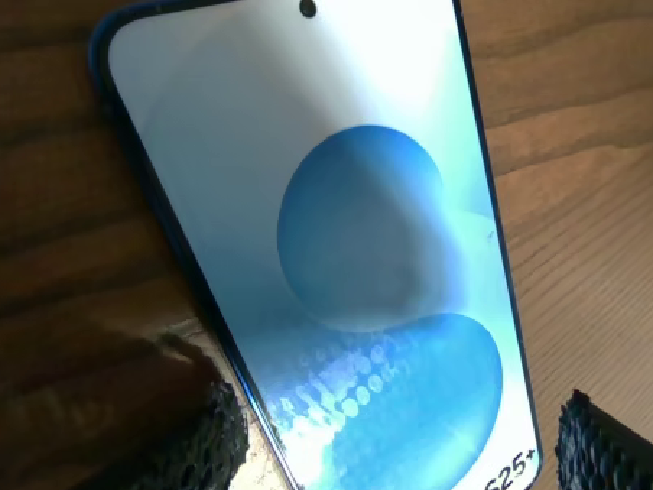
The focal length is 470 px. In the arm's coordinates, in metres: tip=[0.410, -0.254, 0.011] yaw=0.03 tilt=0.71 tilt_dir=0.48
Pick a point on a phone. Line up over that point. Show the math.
Phone: pixel (293, 103)
Going straight down, the gripper lands at: (348, 396)
Gap right in the picture ≈ -0.012 m
Gap up in the picture ≈ 0.063 m
Picture right, in the arm's axes = (cos(yaw), sin(yaw)) = (cos(0.03), sin(0.03)) = (1.000, 0.030)
Picture up, in the arm's axes = (-sin(yaw), cos(yaw)) = (-0.030, 1.000)
Move = gap right * picture right + gap up * picture up = -0.012 * (1.000, 0.030) + 0.063 * (-0.030, 1.000) = (-0.014, 0.063) m
Goal = tip + move = (0.410, -0.254) + (-0.014, 0.063) = (0.396, -0.191) m
Length of the move = sqrt((-0.014)^2 + 0.063^2) = 0.065 m
Lined up before the move (within 0.02 m)? 0.065 >= 0.02, so no
